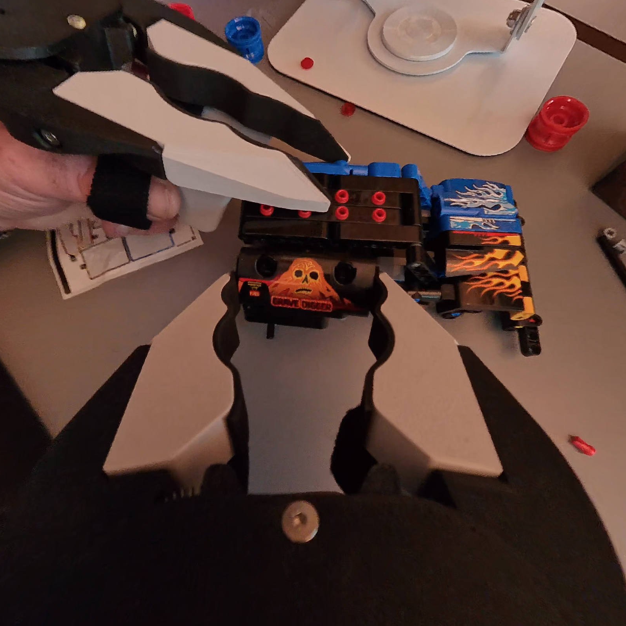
The surface at (598, 482) is how far from the camera in metres?
0.18 meters
What depth does the camera see the surface at (568, 178) at in metres?
0.23 meters
Farther one, the surface at (226, 400) or the surface at (393, 319)?
the surface at (393, 319)
